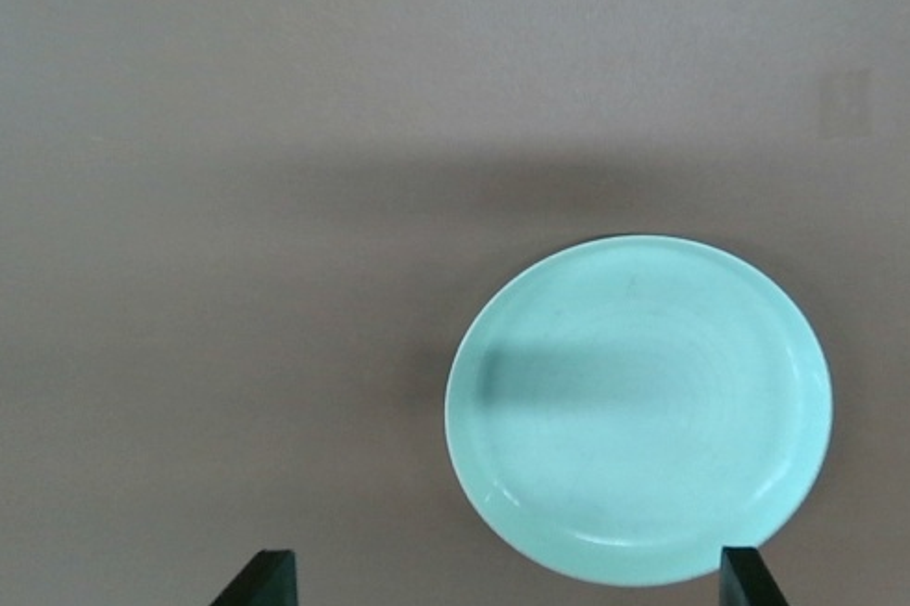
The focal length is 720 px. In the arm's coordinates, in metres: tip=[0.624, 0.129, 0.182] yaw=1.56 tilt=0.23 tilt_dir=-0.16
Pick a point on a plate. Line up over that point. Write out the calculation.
Plate: pixel (642, 395)
Going straight down, the gripper lands at: (544, 302)
Offset right in the picture ≈ 0.048 m
Offset up in the picture ≈ -0.049 m
Picture right, in the arm's axes = (cos(yaw), sin(yaw)) = (cos(1.56), sin(1.56)) = (0.011, 1.000)
Picture up, in the arm's axes = (-sin(yaw), cos(yaw)) = (-1.000, 0.011)
Move = offset right × picture right + offset up × picture up = 0.048 × (0.011, 1.000) + (-0.049) × (-1.000, 0.011) = (0.050, 0.047) m
New position = tip + move = (0.624, 0.129) + (0.050, 0.047) = (0.674, 0.176) m
Length of the move = √(0.050² + 0.047²) = 0.069 m
Lined up already (within 0.02 m)? 0.069 ≥ 0.02, so no
